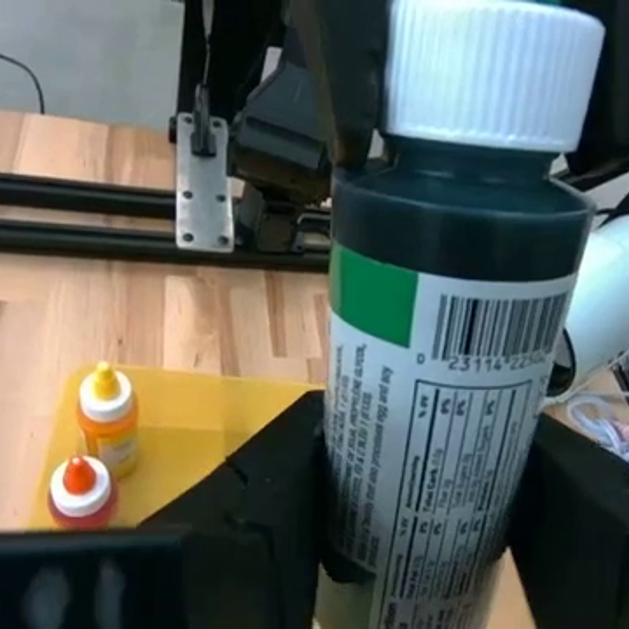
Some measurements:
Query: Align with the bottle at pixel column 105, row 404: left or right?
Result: My answer: left.
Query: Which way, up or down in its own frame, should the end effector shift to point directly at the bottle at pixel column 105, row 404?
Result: It's down.
